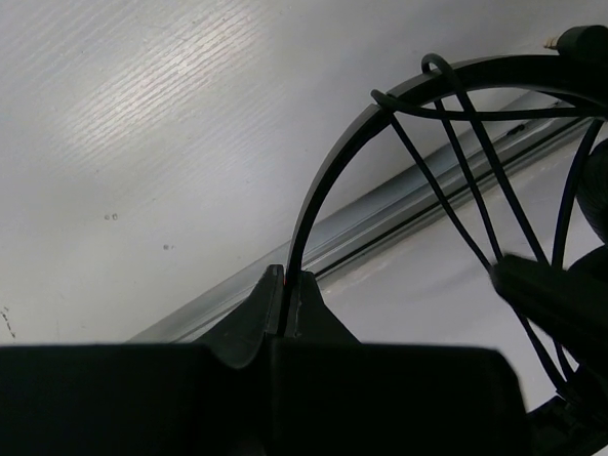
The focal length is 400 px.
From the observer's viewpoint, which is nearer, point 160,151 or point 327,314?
point 327,314

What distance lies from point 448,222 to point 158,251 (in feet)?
0.661

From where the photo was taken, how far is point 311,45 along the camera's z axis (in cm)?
22.9

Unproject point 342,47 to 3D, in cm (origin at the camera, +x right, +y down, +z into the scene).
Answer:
(2.2, -10.3, 23.1)

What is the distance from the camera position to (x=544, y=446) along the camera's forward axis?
0.504 ft

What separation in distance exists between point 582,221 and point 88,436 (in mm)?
328

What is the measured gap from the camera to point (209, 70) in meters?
0.232

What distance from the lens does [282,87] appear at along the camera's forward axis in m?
0.238

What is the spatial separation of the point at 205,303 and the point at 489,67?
9.99 inches

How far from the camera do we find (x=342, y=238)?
284mm

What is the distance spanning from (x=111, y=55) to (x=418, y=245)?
22.5 cm

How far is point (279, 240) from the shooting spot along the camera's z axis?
0.282m

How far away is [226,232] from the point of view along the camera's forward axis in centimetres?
27.7

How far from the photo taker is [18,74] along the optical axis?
22.7 centimetres

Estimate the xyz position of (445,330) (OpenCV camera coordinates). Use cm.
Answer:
(11.2, 8.1, 31.6)

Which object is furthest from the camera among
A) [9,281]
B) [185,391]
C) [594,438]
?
[9,281]

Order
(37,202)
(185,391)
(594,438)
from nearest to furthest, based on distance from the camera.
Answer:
(185,391) < (594,438) < (37,202)

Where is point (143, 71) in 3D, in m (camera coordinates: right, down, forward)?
(-0.092, -0.090, 0.230)

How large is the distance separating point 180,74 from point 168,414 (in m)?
0.233

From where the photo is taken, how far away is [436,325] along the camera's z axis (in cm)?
31.3

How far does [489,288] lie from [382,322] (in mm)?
84

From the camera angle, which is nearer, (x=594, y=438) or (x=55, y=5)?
(x=594, y=438)
